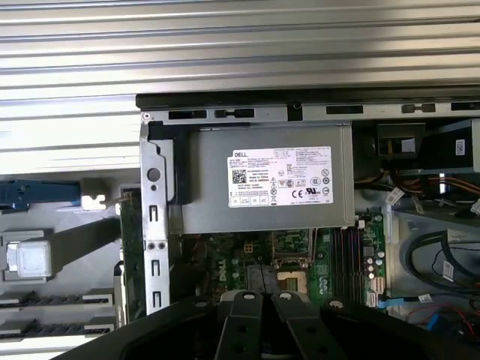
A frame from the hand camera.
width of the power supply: 7.7cm
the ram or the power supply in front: the power supply
